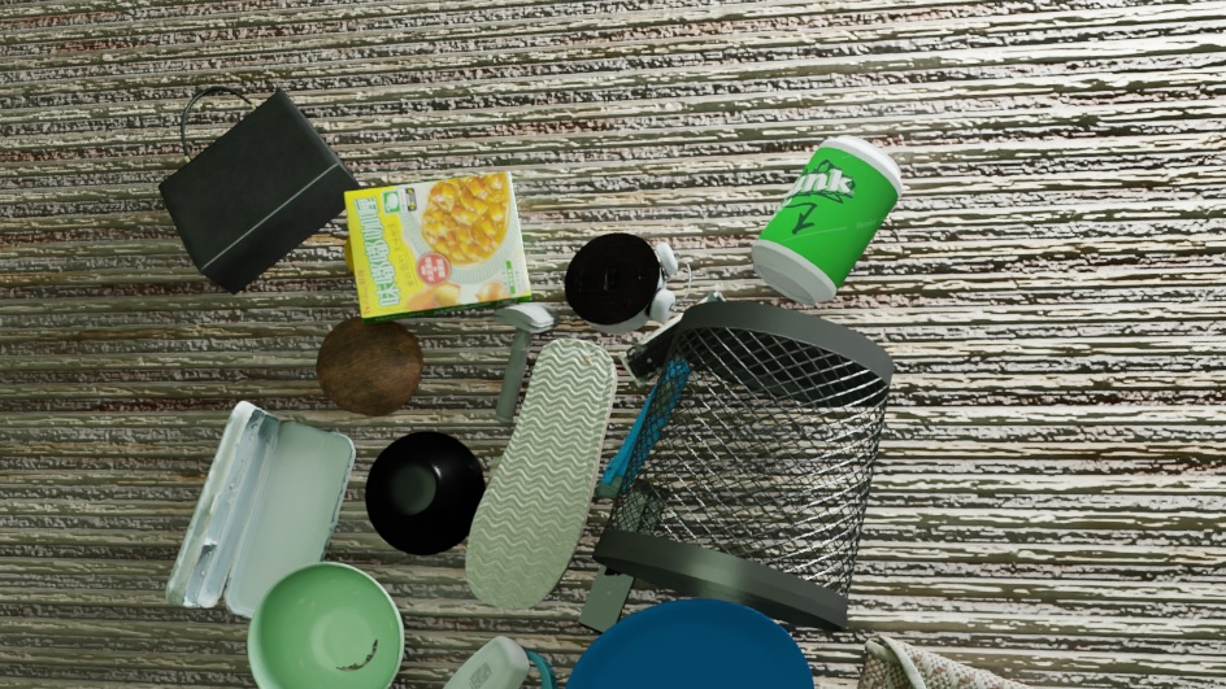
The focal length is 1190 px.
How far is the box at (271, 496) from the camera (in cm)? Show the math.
Opposite edges: (303, 423), (233, 614)
Real size parallel to the image plane ≈ 19.7 cm
Size in the image = √((303 - 233)² + (614 - 423)²) = 203 px
Depth = focal length × real size / size in the image = 1190 × 19.7 / 203 = 115.5 cm
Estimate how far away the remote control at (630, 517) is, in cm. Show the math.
Opposite edges: (649, 482), (596, 632)
Real size parallel to the image plane ≈ 15.1 cm
Size in the image = √((649 - 596)² + (632 - 482)²) = 159 px
Depth = focal length × real size / size in the image = 1190 × 15.1 / 159 = 113.0 cm
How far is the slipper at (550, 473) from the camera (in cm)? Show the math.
Opposite edges: (599, 345), (495, 607)
Real size parallel to the image plane ≈ 26.9 cm
Size in the image = √((599 - 495)² + (607 - 345)²) = 282 px
Depth = focal length × real size / size in the image = 1190 × 26.9 / 282 = 113.5 cm
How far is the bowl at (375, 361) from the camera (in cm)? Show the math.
Opposite edges: (315, 366), (422, 366)
Real size parallel to the image plane ≈ 10.8 cm
Size in the image = 422 - 315 = 107 px
Depth = focal length × real size / size in the image = 1190 × 10.8 / 107 = 120.1 cm
